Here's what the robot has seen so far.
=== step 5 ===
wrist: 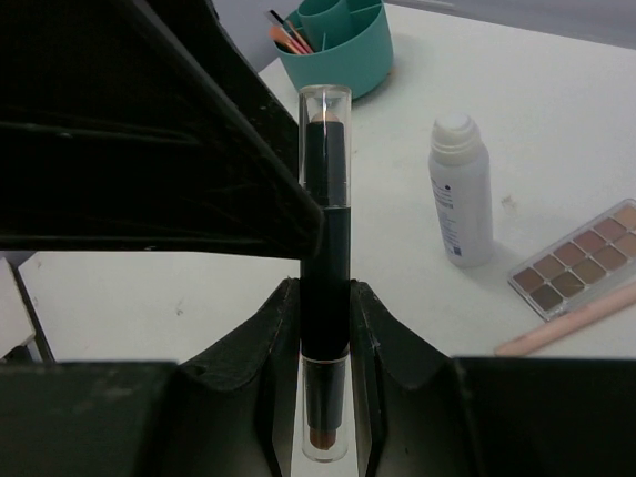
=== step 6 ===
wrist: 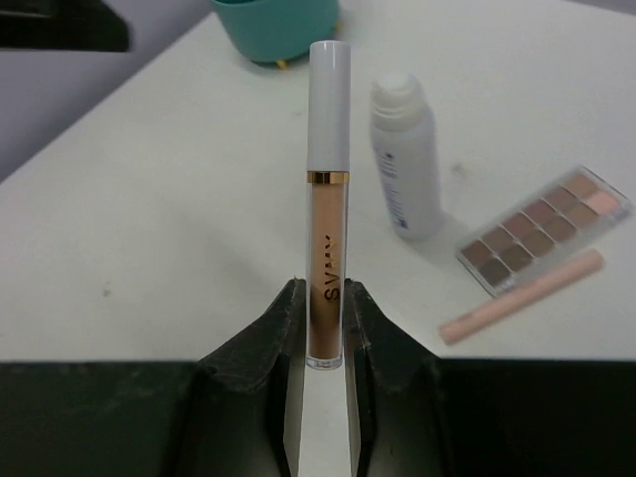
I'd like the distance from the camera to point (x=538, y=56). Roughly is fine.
437 millimeters
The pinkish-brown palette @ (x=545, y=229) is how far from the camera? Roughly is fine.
338 millimeters
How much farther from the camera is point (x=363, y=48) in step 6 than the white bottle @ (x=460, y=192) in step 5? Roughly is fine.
203 millimeters
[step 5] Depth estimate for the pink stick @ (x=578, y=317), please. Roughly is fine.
328 millimeters
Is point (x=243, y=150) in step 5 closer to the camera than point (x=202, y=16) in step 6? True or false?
True
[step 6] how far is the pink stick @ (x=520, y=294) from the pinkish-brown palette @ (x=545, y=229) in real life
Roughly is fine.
61 millimeters
